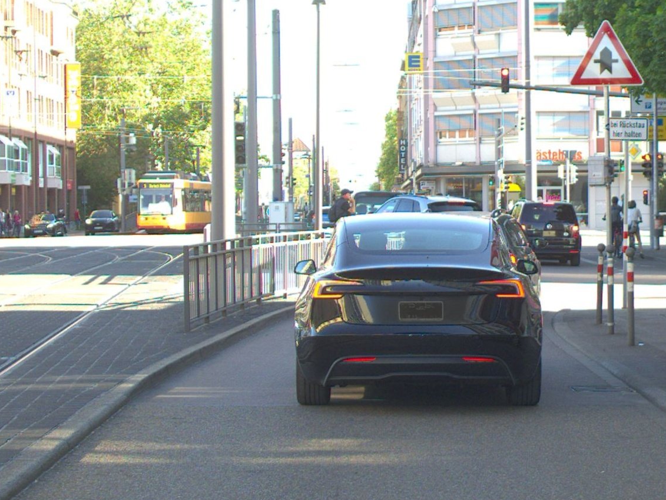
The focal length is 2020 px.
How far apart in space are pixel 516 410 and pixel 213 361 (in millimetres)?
5194

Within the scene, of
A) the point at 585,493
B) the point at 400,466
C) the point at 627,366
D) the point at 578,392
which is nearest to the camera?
the point at 585,493

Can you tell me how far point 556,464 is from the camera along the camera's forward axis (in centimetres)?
1191

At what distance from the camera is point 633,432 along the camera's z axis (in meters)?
13.6

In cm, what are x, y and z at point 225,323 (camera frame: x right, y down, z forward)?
(-126, 86, 2371)

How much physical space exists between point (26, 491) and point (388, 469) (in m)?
2.19

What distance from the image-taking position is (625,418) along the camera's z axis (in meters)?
14.4

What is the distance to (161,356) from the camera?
19.0m

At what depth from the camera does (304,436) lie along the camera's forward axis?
1351 centimetres

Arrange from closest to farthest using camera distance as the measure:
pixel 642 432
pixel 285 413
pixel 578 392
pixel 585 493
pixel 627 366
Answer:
pixel 585 493 < pixel 642 432 < pixel 285 413 < pixel 578 392 < pixel 627 366

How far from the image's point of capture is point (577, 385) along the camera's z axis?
17.1 meters

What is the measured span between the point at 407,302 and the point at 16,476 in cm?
393

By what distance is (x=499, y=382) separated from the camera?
1419 cm

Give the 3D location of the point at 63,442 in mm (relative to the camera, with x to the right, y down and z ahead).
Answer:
(-1654, 1172, 12468)

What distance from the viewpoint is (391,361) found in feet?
46.5

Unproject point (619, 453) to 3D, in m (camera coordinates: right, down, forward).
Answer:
(1.78, 1.25, 12.50)

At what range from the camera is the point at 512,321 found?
46.4 feet

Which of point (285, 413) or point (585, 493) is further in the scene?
point (285, 413)

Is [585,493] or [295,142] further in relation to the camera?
[295,142]

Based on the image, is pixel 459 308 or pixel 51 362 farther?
pixel 51 362

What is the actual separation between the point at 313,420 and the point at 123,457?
2333mm

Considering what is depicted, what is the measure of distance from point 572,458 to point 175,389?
542cm

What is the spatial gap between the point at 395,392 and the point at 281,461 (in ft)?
7.52
